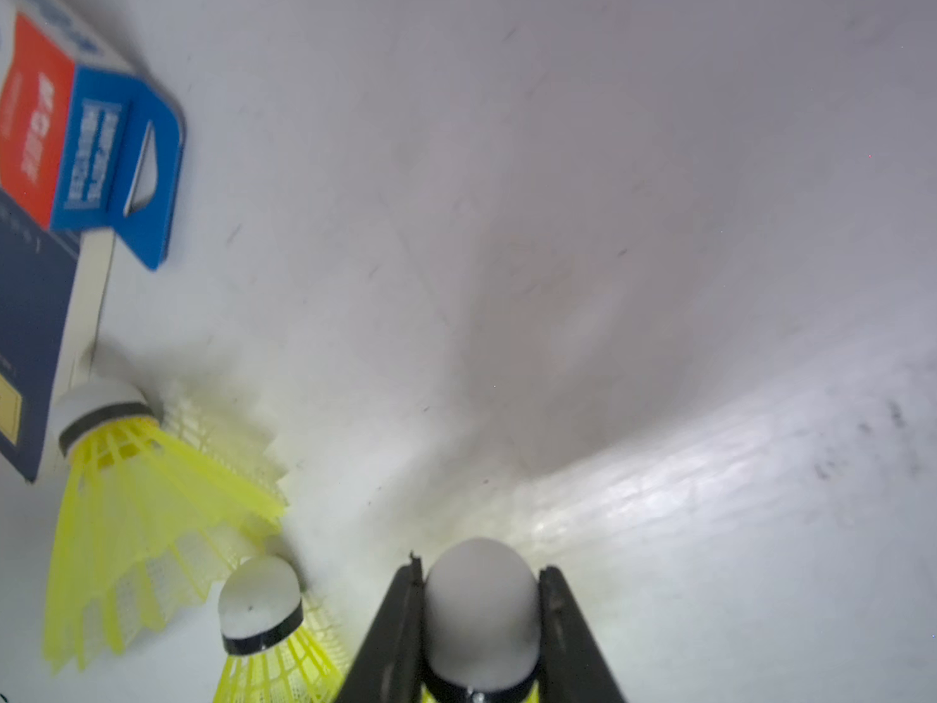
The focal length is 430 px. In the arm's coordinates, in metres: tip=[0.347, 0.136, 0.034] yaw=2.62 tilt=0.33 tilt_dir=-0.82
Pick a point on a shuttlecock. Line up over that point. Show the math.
Shuttlecock: pixel (481, 627)
Where the gripper would land: (508, 497)
Gap right in the image ≈ 0.006 m, after correcting for the viewing angle (in raw pixels, the point is left of the landing spot)
Gap up in the image ≈ 0.012 m, after correcting for the viewing angle (in raw pixels, the point is below the landing spot)
Image right, in the arm's axes = (cos(yaw), sin(yaw)) = (cos(2.62), sin(2.62)) = (-0.867, 0.498)
Image up, in the arm's axes = (-sin(yaw), cos(yaw)) = (-0.498, -0.867)
Move = gap right * image right + gap up * image up = 0.006 * (-0.867, 0.498) + 0.012 * (-0.498, -0.867) = (-0.011, -0.007) m
Goal = tip + move = (0.347, 0.136) + (-0.011, -0.007) = (0.336, 0.129) m
Length of the move = sqrt((-0.011)^2 + (-0.007)^2) = 0.013 m
Already lined up (within 0.02 m)? 0.013 < 0.02, so yes
